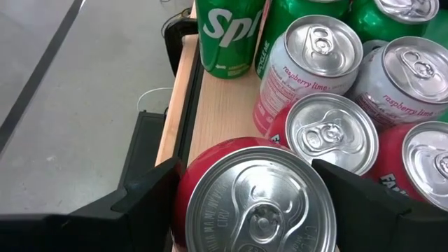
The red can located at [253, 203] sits 3.3 cm from the gripper's fingertips.
